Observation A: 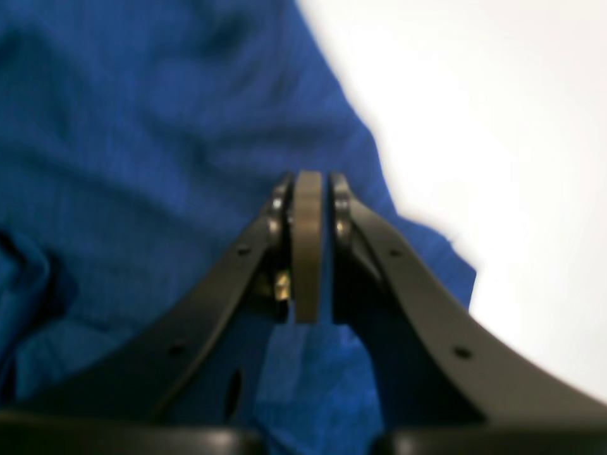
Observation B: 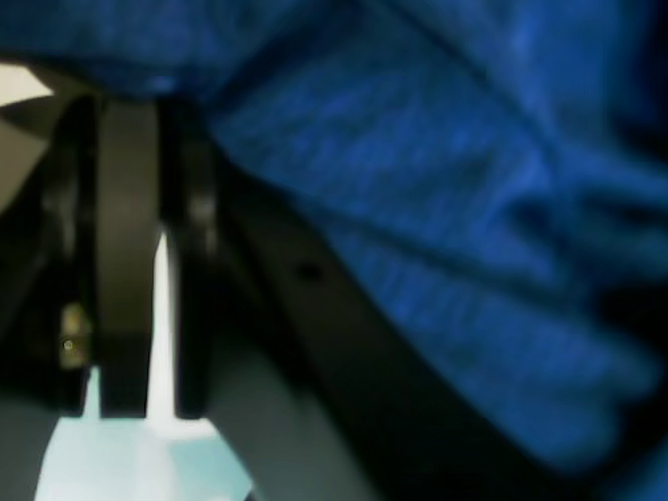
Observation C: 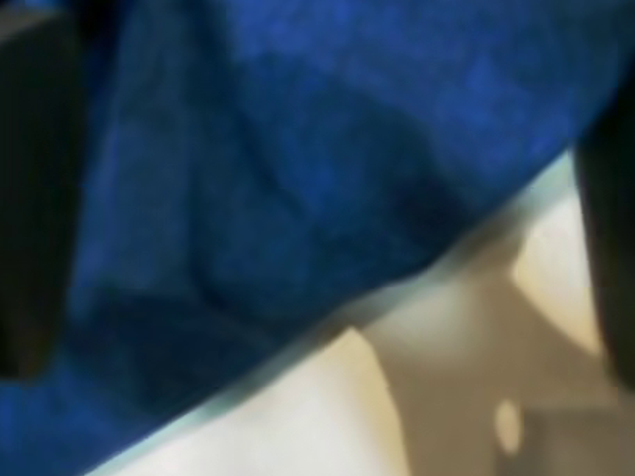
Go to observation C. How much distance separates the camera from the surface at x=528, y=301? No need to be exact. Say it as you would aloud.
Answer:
twelve centimetres
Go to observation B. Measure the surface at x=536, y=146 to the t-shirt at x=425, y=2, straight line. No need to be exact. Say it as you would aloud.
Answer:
three centimetres
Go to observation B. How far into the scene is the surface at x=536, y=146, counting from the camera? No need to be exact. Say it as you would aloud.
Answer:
thirteen centimetres
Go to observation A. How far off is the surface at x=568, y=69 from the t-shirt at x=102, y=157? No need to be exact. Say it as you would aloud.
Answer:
twenty-two centimetres
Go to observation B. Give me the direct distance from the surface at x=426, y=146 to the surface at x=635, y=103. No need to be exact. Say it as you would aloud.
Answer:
five centimetres
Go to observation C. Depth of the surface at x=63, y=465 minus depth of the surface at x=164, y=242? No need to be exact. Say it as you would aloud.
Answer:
seven centimetres
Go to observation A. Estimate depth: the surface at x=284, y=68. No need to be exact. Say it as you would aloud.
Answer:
seventeen centimetres
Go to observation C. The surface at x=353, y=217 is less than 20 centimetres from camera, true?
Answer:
yes
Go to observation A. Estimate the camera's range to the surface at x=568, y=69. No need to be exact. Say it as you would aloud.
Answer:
fifteen centimetres
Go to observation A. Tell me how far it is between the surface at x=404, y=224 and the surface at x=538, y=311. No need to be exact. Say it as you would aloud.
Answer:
eight centimetres
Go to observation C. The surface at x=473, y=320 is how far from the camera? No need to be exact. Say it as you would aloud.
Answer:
thirteen centimetres
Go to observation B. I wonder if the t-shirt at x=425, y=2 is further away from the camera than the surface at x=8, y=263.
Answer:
yes
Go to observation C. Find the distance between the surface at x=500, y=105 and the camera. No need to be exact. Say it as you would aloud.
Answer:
ten centimetres
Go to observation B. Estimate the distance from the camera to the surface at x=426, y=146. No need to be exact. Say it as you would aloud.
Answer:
twelve centimetres
